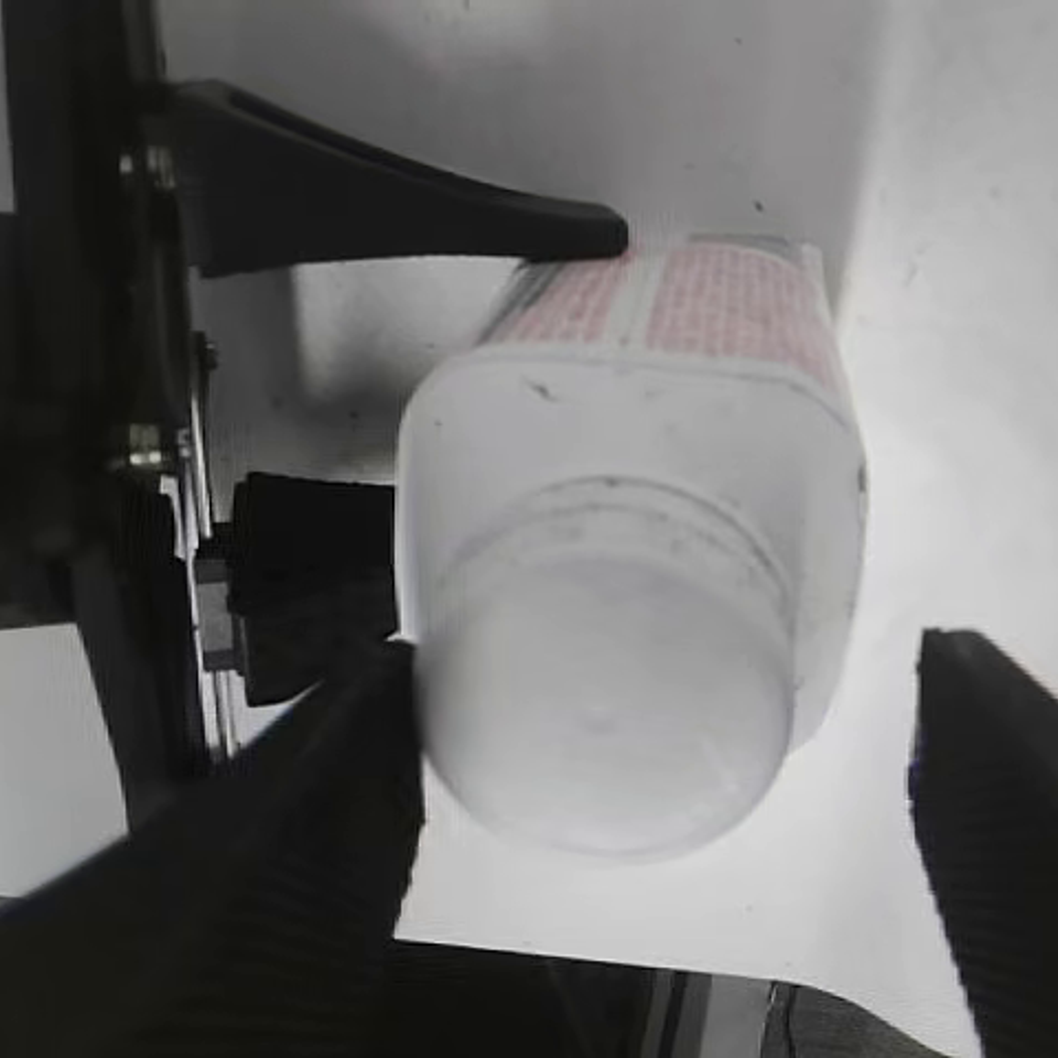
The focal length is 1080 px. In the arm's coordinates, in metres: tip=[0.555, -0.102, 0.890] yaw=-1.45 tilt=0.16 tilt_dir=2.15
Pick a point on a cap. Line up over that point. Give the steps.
Cap: at (600, 706)
Going straight down, the gripper lands at: (671, 716)
Gap right in the picture ≈ -0.006 m
Gap up in the picture ≈ 0.012 m
Picture right, in the arm's axes = (cos(yaw), sin(yaw)) = (cos(-1.45), sin(-1.45)) = (0.121, -0.993)
Picture up, in the arm's axes = (-sin(yaw), cos(yaw)) = (0.993, 0.121)
Move = gap right × picture right + gap up × picture up = -0.006 × (0.121, -0.993) + 0.012 × (0.993, 0.121) = (0.011, 0.007) m
New position = tip + move = (0.555, -0.102) + (0.011, 0.007) = (0.566, -0.095) m
Length of the move = √(0.011² + 0.007²) = 0.013 m
Lined up already (within 0.02 m)? 0.013 < 0.02, so yes
